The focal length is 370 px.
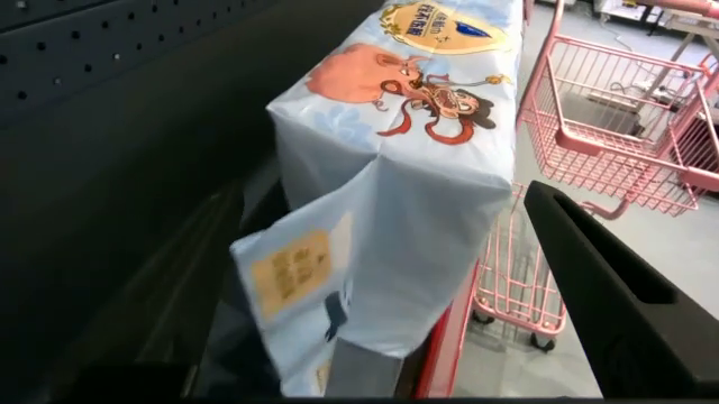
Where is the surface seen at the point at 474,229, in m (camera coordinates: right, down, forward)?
(0.033, 0.006, 0.103)

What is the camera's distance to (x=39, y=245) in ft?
0.64

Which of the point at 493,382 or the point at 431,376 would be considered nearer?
the point at 431,376

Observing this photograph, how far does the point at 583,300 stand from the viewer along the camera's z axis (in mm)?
92

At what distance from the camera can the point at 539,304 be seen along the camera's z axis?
119.3 centimetres

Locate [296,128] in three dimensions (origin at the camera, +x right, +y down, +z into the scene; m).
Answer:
(-0.017, -0.022, 0.101)

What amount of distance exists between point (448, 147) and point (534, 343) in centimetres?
125.6

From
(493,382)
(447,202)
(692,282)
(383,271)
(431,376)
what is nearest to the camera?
(447,202)

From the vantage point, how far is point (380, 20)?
16.0 centimetres

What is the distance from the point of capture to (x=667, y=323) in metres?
0.07

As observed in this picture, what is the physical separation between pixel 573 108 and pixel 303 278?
2.39 metres

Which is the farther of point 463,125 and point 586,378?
point 586,378

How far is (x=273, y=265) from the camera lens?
8.9cm

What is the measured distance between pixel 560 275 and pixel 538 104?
96.9 cm

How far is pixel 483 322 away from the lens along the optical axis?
1.17 m

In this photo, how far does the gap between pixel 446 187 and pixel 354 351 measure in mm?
101

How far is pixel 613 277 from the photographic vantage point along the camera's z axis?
0.271 feet

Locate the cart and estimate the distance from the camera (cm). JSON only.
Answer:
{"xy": [629, 124], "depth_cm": 202.8}
